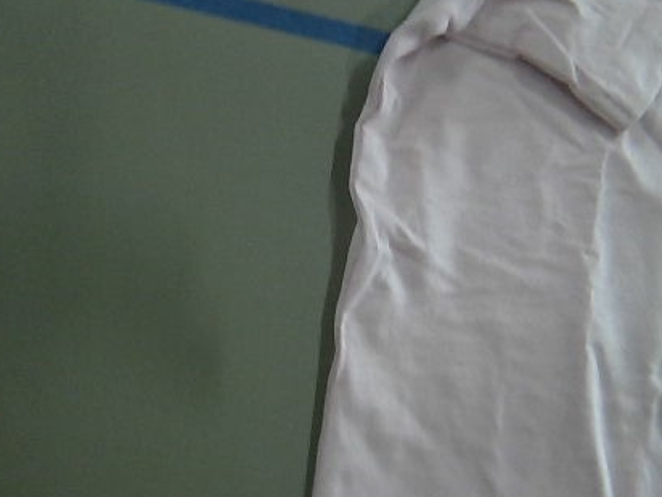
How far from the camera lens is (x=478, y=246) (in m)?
0.278

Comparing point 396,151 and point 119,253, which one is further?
point 396,151

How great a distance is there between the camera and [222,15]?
10.69 inches

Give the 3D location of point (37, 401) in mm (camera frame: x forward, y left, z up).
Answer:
(237, 95, -50)

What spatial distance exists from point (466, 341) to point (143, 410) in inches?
4.58

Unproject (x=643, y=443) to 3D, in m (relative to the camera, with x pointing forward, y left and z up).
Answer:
(0.285, -0.117, -0.073)

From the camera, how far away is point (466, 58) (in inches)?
11.50

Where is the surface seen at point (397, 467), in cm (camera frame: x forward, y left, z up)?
(26.0, -2.3, -7.6)

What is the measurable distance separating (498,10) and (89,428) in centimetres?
21.7

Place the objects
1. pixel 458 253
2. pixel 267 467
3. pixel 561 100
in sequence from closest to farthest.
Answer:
pixel 267 467, pixel 458 253, pixel 561 100

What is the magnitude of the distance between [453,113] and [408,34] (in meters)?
0.034

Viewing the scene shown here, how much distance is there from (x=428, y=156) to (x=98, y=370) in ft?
0.459

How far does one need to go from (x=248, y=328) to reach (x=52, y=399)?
6.8 cm

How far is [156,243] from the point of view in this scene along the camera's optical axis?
25.4 centimetres

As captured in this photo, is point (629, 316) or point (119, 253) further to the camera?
point (629, 316)

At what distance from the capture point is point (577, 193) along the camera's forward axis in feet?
0.963

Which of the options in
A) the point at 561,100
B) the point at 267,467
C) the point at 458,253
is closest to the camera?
the point at 267,467

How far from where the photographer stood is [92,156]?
0.832 ft

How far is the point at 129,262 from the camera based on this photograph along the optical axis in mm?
251

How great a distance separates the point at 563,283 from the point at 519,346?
0.030 metres

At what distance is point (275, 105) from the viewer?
27.3 centimetres

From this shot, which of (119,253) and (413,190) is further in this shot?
(413,190)

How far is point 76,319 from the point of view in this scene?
0.244m
